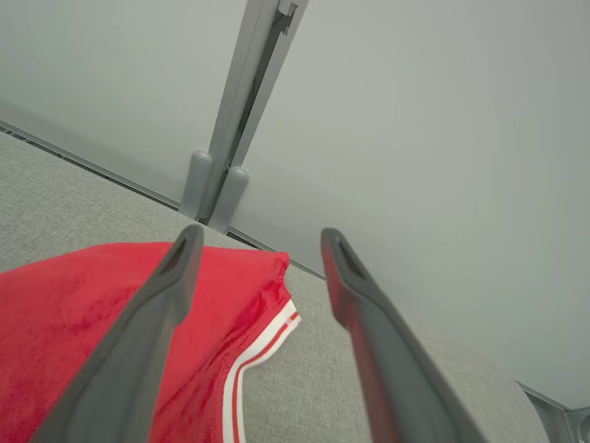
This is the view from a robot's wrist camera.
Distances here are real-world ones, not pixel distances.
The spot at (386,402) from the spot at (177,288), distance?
About 5.6 cm, straight-line.
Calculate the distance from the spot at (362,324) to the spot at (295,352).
~20.1 cm
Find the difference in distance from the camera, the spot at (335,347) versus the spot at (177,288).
The spot at (335,347) sits 20.4 cm further back.
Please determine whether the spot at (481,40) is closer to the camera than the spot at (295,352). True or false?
False.
